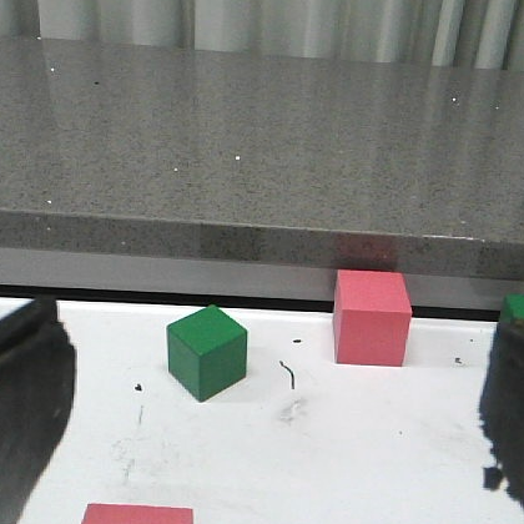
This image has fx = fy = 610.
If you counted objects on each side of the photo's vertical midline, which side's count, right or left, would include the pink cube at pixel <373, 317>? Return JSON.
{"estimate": "right"}
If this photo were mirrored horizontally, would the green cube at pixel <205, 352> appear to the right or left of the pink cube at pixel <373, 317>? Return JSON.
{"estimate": "right"}
